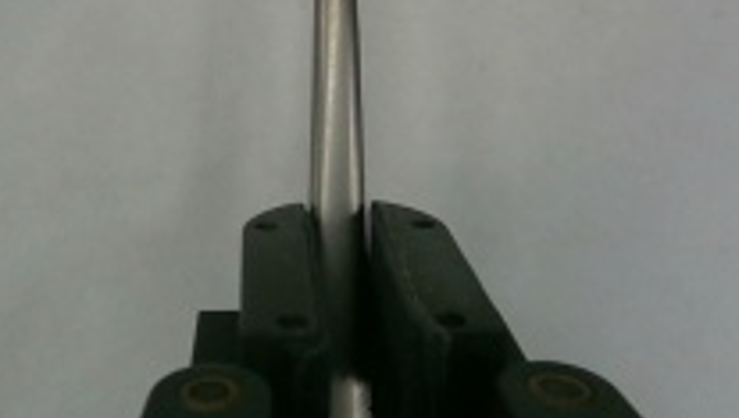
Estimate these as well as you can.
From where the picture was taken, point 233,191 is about 13 cm away.
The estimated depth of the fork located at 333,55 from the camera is 10 cm.
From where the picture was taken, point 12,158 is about 12 cm away.
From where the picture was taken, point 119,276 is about 12 cm away.
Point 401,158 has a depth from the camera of 13 cm.
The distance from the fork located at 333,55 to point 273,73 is 3 cm.
